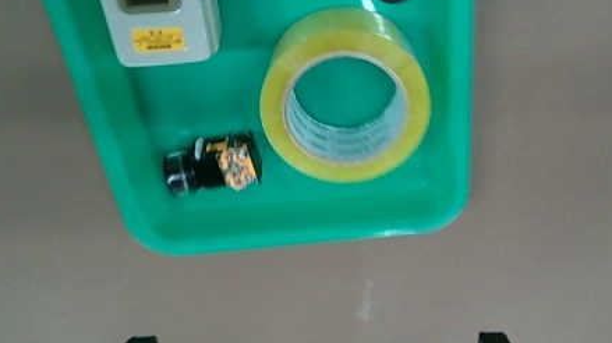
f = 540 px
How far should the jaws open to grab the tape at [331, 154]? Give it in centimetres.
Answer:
about 10.9 centimeters
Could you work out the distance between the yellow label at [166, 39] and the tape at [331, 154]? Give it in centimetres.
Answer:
about 13.2 centimeters
